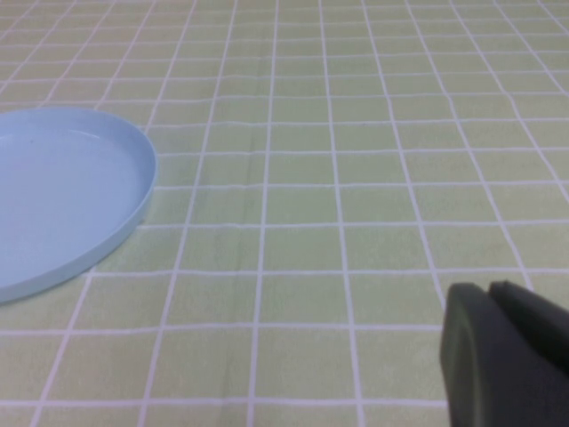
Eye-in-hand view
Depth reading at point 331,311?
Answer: 0.272 m.
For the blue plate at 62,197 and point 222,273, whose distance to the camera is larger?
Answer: The blue plate at 62,197.
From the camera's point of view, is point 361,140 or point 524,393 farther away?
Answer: Point 361,140.
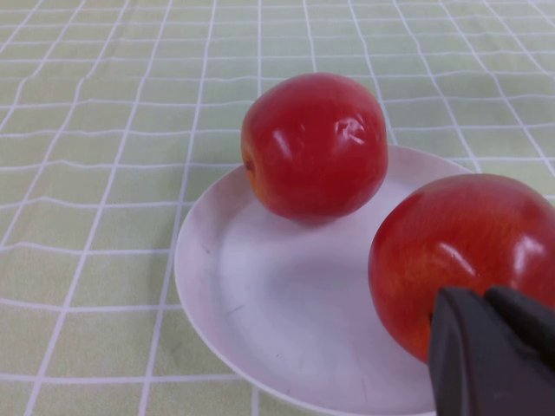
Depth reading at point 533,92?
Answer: 0.415 m.
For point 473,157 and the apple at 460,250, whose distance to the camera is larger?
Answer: Point 473,157.
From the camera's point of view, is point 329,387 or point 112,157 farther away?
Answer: Point 112,157.
